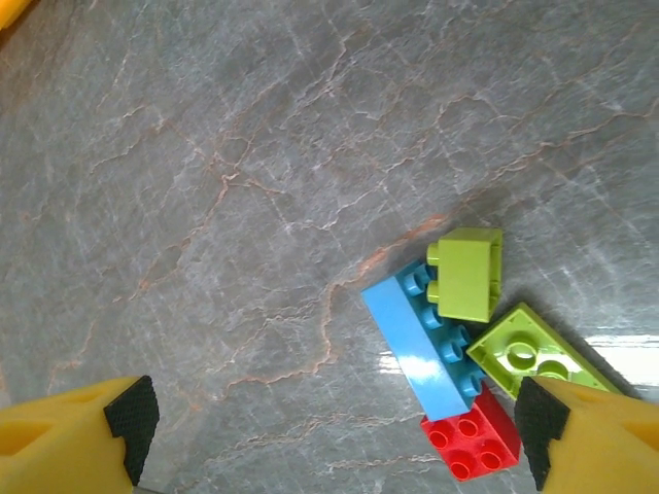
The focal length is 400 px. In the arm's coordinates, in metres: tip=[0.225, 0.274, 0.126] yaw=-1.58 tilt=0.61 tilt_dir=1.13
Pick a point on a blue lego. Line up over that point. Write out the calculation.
Blue lego: at (426, 344)
Going straight down, the gripper lands at: (442, 297)
Error right in the image ≈ -0.005 m
Error up in the image ≈ -0.021 m
Image right, in the arm's axes = (cos(yaw), sin(yaw)) = (cos(-1.58), sin(-1.58)) = (-0.009, -1.000)
Image up, in the arm's axes = (-sin(yaw), cos(yaw)) = (1.000, -0.009)
Move = error right × image right + error up × image up = -0.005 × (-0.009, -1.000) + (-0.021) × (1.000, -0.009) = (-0.021, 0.005) m
Target = tip + move = (0.225, 0.274) + (-0.021, 0.005) = (0.204, 0.279) m
Length of the move = √((-0.021)² + 0.005²) = 0.022 m
Lined up to begin with (within 0.02 m)? 0.022 ≥ 0.02, so no
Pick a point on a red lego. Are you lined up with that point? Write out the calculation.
Red lego: at (477, 442)
Going straight down, the gripper lands at: (442, 297)
Error right in the image ≈ 0.016 m
Error up in the image ≈ -0.069 m
Image right, in the arm's axes = (cos(yaw), sin(yaw)) = (cos(-1.58), sin(-1.58)) = (-0.009, -1.000)
Image up, in the arm's axes = (-sin(yaw), cos(yaw)) = (1.000, -0.009)
Move = error right × image right + error up × image up = 0.016 × (-0.009, -1.000) + (-0.069) × (1.000, -0.009) = (-0.069, -0.015) m
Target = tip + move = (0.225, 0.274) + (-0.069, -0.015) = (0.156, 0.259) m
Length of the move = √((-0.069)² + (-0.015)²) = 0.071 m
Lined up (within 0.02 m)? 0.071 ≥ 0.02, so no
